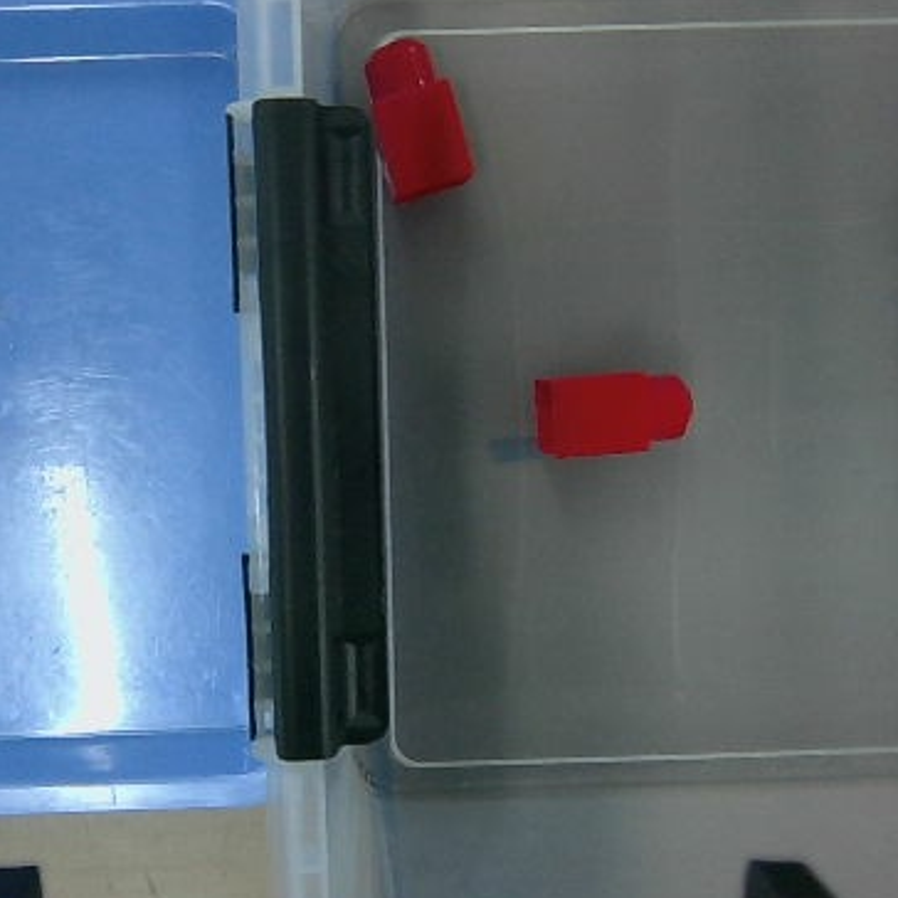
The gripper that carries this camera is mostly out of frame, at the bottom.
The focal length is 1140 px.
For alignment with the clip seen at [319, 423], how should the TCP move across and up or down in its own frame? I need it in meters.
Shift 0.011 meters to the left and 0.053 meters up.
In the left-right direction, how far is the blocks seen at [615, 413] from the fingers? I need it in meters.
About 0.106 meters to the right, I think.
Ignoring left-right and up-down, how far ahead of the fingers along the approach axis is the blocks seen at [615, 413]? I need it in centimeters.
About 29.2 centimeters, forward only.
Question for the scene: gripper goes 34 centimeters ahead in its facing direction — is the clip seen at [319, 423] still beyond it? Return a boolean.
false
